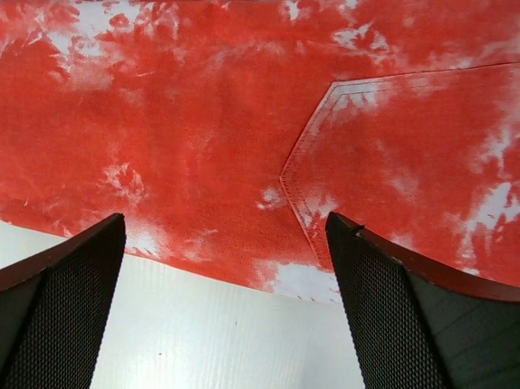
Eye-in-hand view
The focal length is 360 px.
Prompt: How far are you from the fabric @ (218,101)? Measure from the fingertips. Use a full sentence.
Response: The fabric @ (218,101) lies roughly 0.117 m from the fingertips.

